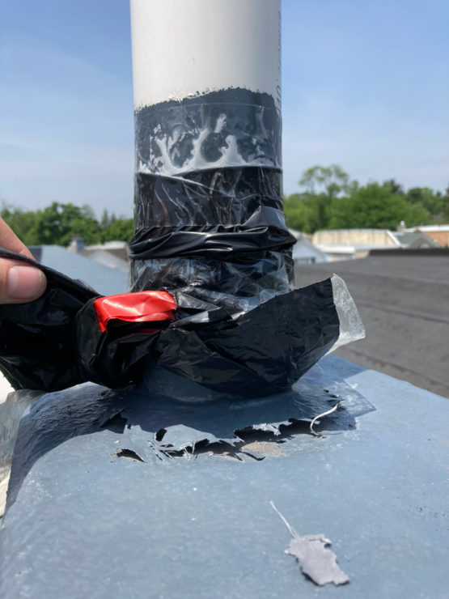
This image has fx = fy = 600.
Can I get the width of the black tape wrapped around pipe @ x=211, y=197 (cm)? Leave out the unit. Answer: 10.2
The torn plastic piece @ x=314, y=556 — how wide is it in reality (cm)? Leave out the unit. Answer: 2.2
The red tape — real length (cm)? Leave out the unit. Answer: 5.3
